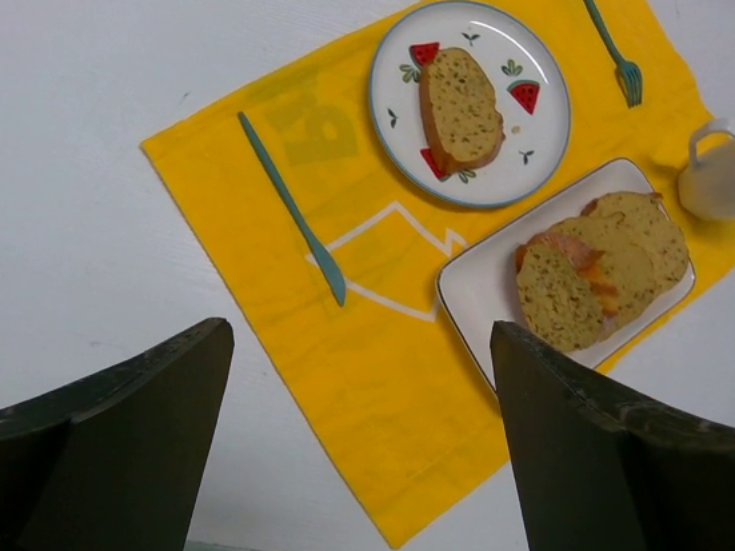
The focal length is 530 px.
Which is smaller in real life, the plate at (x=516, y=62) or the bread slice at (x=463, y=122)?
the bread slice
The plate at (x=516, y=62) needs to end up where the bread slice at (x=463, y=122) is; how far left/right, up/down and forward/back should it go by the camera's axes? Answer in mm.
62 millimetres to the left, 75 millimetres down, 48 millimetres back
